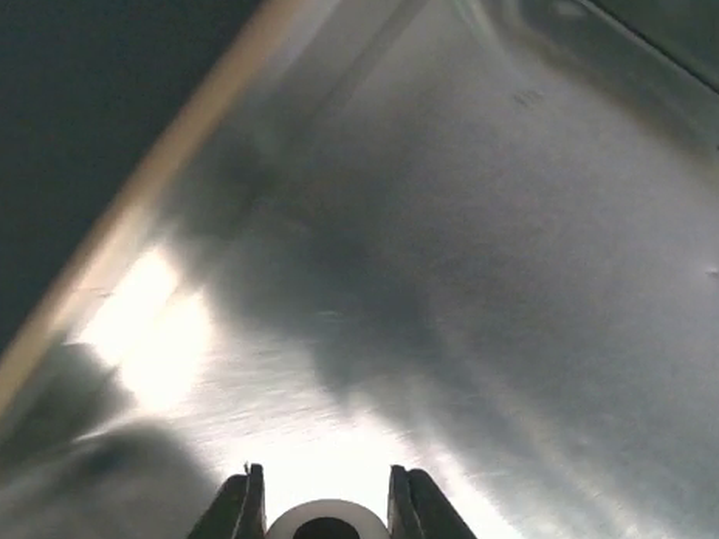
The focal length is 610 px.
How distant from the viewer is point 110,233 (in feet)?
0.536

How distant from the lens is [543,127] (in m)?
0.143

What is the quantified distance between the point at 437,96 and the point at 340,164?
0.092 feet

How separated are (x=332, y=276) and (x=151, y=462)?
74 millimetres

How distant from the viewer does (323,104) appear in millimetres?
153

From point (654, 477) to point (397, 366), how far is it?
0.062m

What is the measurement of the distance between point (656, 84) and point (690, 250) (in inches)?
1.45

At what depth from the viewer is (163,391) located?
16.1 cm

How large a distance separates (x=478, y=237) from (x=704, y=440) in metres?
0.066

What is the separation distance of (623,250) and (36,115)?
0.160m

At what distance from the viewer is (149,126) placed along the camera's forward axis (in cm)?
16.2

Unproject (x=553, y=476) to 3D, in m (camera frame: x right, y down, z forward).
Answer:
(0.045, 0.048, 0.142)

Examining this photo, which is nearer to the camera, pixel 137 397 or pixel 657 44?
pixel 657 44

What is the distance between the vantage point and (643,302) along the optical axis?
0.139 meters

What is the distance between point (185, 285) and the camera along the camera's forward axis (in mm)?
160

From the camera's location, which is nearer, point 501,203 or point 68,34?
point 501,203

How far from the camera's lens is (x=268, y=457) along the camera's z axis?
155 millimetres

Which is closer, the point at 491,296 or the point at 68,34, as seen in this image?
the point at 491,296

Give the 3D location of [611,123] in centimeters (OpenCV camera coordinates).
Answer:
(5.6, -3.2, 14.0)

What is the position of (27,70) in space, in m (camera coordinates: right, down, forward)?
(-0.096, -0.058, 0.169)

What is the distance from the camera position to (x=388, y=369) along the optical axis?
0.150m
